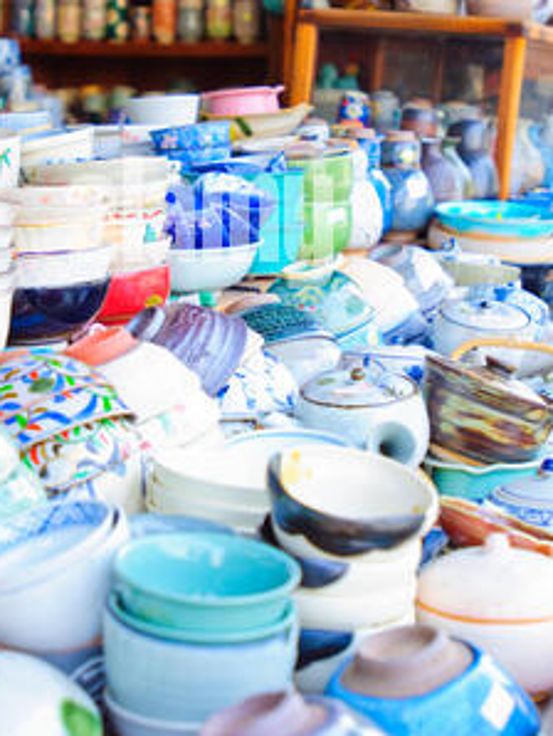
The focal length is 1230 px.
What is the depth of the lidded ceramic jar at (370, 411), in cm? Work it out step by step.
Edge pixels: (299, 389), (429, 435)
Physical size ≈ 13.1 cm
Size in the image = √((429 − 299)² + (435 − 389)²) = 138 px
Depth = focal length × physical size / size in the image = 1230 × 13.1 / 138 = 116.8 cm
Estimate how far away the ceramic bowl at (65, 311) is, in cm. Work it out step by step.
Edge pixels: (9, 344), (109, 279)
Physical size ≈ 12.2 cm
Size in the image = √((109 − 9)² + (344 − 279)²) = 119 px
Depth = focal length × physical size / size in the image = 1230 × 12.2 / 119 = 126.1 cm
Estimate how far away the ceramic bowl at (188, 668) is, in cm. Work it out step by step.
Edge pixels: (103, 662), (294, 670)
Physical size ≈ 10.9 cm
Size in the image = √((294 − 103)² + (670 − 662)²) = 191 px
Depth = focal length × physical size / size in the image = 1230 × 10.9 / 191 = 70.2 cm
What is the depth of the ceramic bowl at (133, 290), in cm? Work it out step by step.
Edge pixels: (97, 321), (168, 266)
Physical size ≈ 10.3 cm
Size in the image = √((168 − 97)² + (321 − 266)²) = 90 px
Depth = focal length × physical size / size in the image = 1230 × 10.3 / 90 = 140.8 cm
